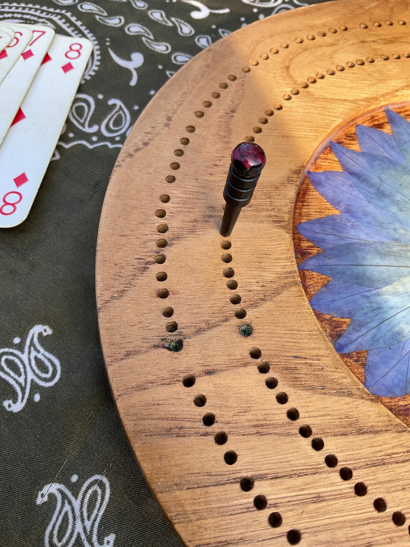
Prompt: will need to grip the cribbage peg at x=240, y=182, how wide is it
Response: ~10 mm

